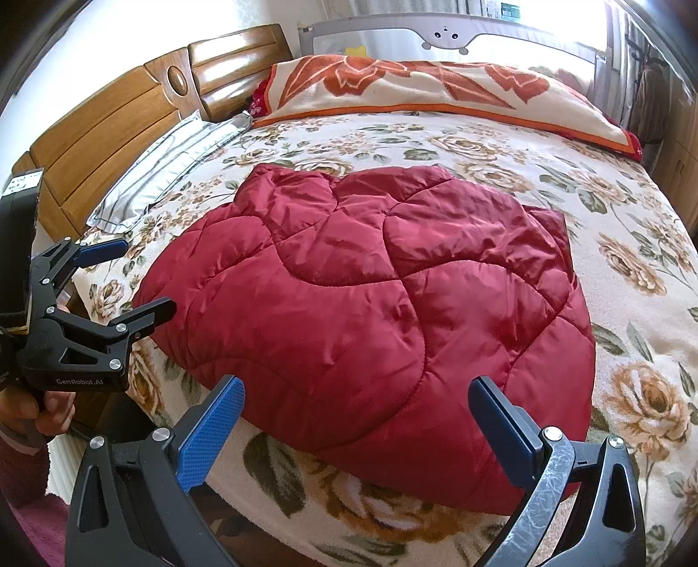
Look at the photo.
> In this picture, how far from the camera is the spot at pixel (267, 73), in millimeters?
1036mm.
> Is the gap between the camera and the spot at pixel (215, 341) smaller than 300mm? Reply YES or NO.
YES.
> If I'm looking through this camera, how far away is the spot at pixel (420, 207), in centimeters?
23.6cm.
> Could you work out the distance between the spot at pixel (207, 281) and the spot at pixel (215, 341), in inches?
2.6in.
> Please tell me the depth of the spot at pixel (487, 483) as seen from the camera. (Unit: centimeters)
11.6cm.
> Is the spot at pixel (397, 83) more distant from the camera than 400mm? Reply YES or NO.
YES.
